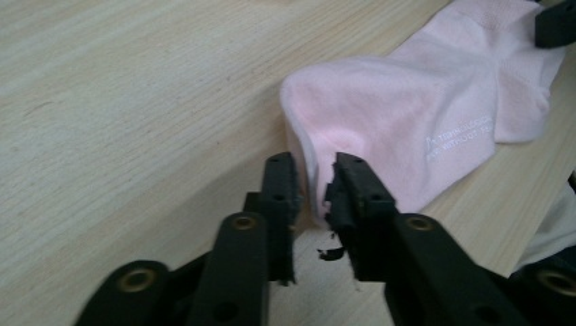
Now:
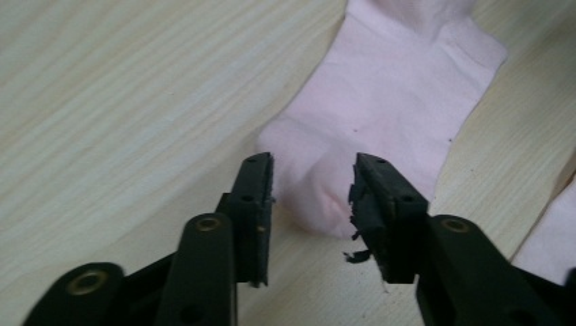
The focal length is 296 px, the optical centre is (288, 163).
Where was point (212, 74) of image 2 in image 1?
out of view
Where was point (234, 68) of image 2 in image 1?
out of view
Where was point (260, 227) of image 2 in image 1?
on the gripper
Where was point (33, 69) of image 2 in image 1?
out of view
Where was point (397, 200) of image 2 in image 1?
on the gripper
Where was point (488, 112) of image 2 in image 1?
out of view
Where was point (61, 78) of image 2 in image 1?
out of view
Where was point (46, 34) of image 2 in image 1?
out of view
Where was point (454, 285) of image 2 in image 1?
on the gripper
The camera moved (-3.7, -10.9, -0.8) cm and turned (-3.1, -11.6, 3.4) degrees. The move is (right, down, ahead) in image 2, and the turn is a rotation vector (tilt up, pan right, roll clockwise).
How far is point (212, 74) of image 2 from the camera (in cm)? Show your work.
In image 1: out of view, so can't triangulate
Depth: about 15.0 cm
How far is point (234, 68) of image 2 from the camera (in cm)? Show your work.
In image 1: out of view, so can't triangulate
Depth: about 15.2 cm
